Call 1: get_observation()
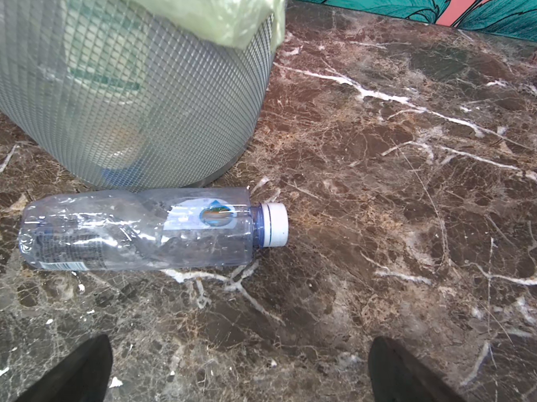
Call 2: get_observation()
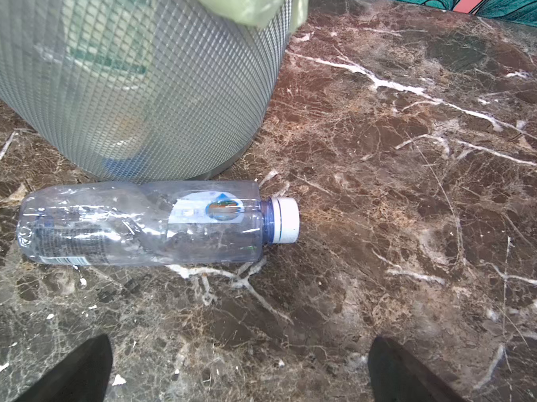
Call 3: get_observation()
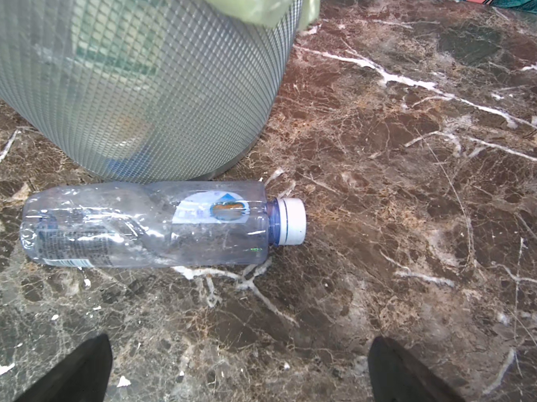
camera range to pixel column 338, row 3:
0.34 m
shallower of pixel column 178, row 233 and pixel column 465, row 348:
pixel column 178, row 233
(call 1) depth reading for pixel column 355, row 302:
0.23 m
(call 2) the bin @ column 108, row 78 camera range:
0.11 m
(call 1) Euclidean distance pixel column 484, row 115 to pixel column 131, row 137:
0.38 m
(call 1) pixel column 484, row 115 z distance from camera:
0.34 m
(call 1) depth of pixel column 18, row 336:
0.17 m
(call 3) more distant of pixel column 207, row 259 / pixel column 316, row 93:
pixel column 316, row 93
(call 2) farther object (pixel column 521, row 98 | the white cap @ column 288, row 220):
pixel column 521, row 98
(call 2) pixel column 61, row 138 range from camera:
0.16 m
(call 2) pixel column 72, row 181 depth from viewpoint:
0.21 m
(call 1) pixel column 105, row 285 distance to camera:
0.20 m
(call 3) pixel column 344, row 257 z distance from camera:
0.23 m
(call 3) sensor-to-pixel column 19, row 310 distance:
0.17 m
